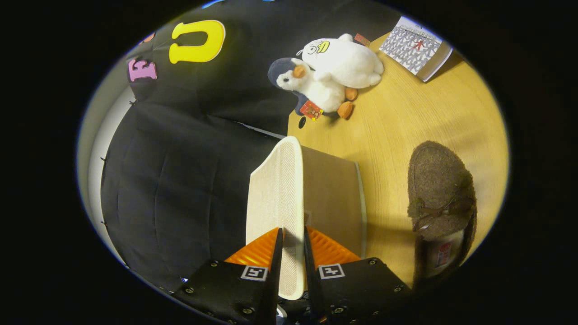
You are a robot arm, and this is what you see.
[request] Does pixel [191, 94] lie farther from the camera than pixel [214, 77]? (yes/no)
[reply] yes
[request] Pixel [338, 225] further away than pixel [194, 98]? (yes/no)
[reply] no
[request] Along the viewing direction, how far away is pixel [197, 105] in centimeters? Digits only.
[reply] 62.7
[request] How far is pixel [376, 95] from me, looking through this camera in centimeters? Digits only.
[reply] 23.9
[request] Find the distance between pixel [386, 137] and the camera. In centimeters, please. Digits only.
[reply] 20.6
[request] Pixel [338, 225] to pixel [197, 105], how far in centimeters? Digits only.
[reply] 89.7
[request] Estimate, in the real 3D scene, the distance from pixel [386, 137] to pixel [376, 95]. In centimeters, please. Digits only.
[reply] 12.2
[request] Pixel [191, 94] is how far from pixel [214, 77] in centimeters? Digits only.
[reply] 21.1
